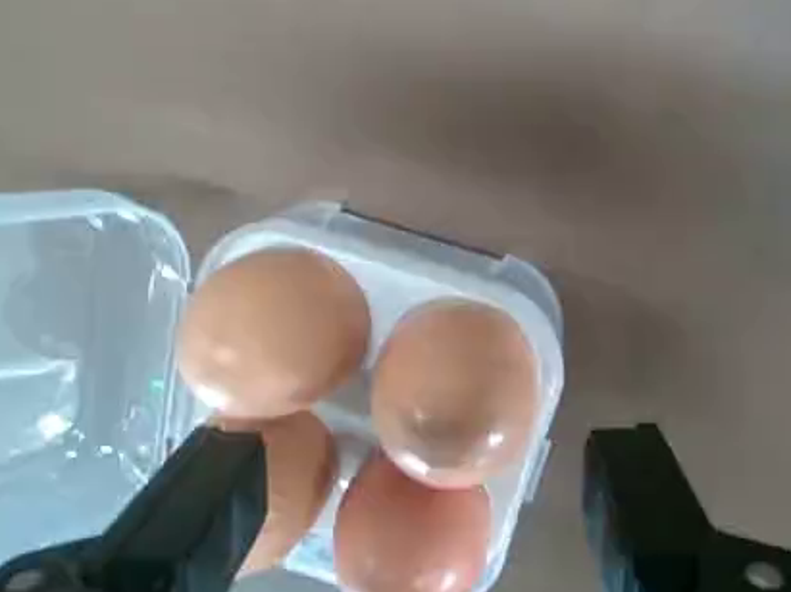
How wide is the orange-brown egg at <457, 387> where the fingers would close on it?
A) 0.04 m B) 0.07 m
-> A) 0.04 m
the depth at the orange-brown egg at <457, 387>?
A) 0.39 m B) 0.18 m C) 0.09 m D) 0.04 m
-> B) 0.18 m
